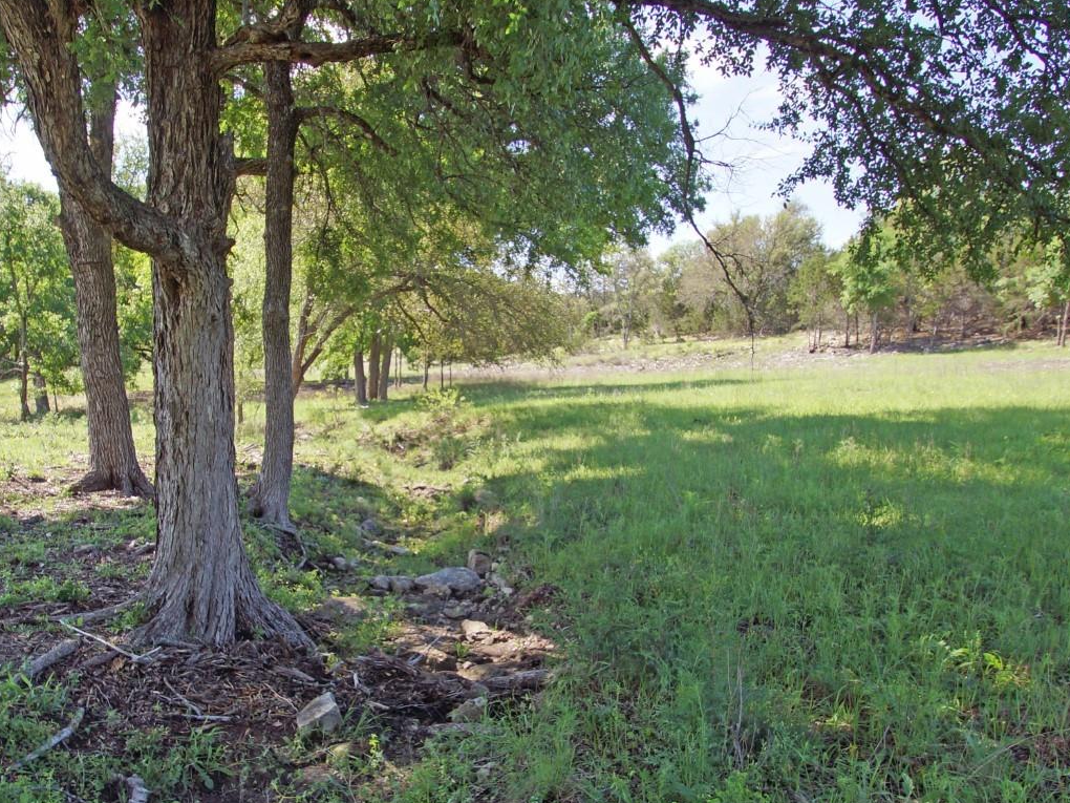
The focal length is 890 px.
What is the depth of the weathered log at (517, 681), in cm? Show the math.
Endpoints: (476, 685), (550, 677)
Actual size: about 38.6 cm
Size in the image = sqrt((550 - 476)^2 + (685 - 677)^2) = 74 px
Distance from the camera = focal length * actual size / size in the image = 890 * 38.6 / 74 = 464.2 cm
